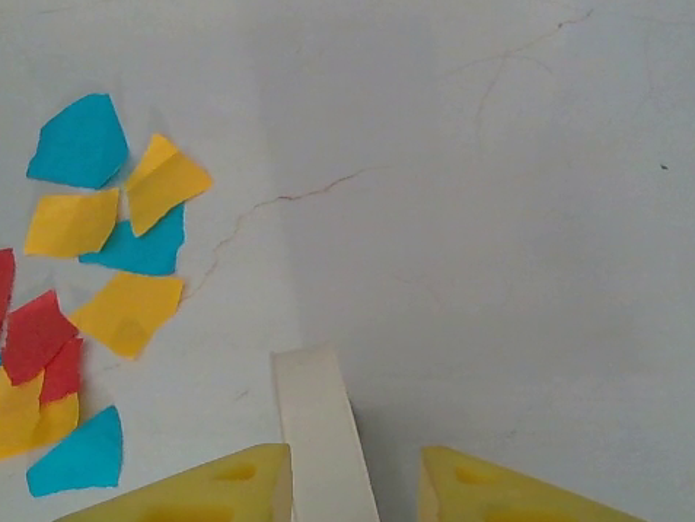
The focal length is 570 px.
how wide the paper scraps is (mm)? 38 mm
The paper scraps at (45, 325) to the table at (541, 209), how far (mm)? 263 mm
